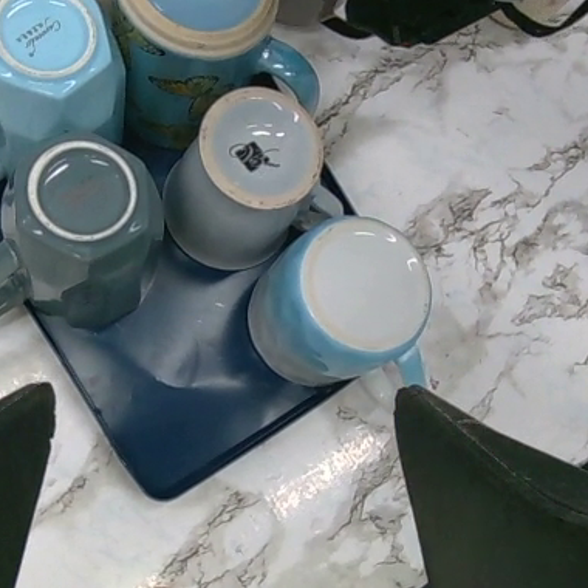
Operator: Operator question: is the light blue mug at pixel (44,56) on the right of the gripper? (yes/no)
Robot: No.
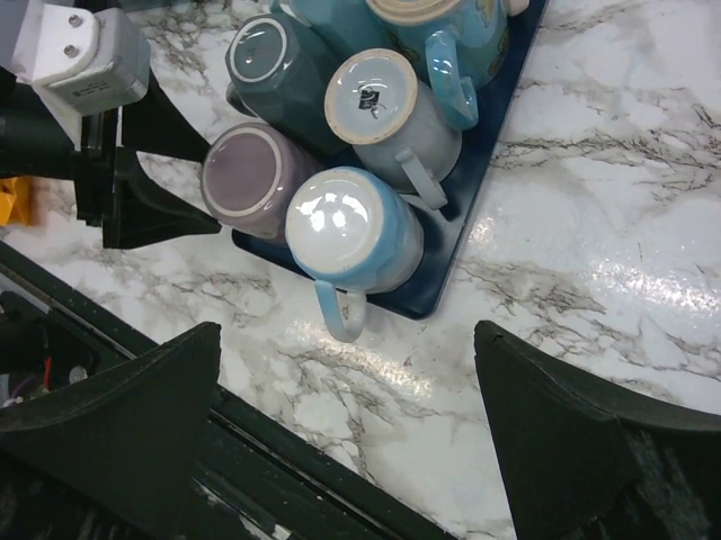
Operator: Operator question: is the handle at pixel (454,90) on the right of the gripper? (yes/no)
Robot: Yes.
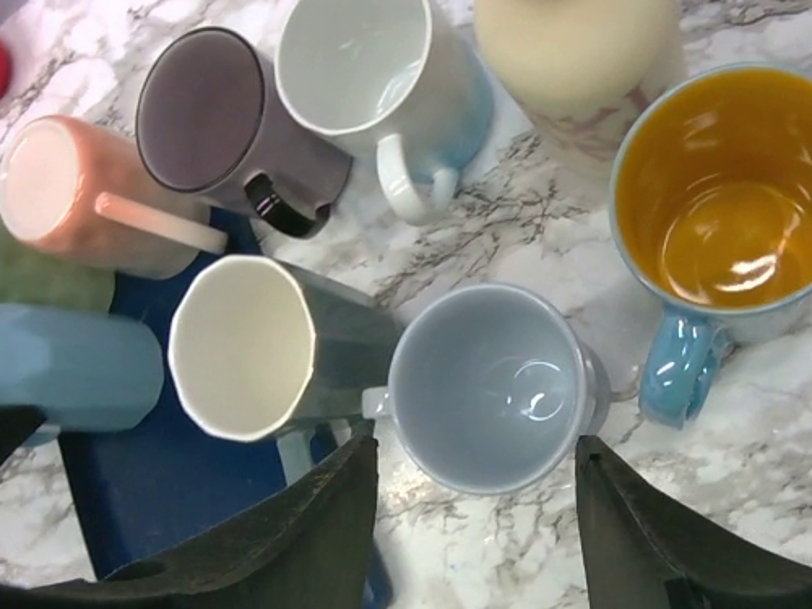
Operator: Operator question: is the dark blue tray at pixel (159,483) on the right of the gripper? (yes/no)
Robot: No.
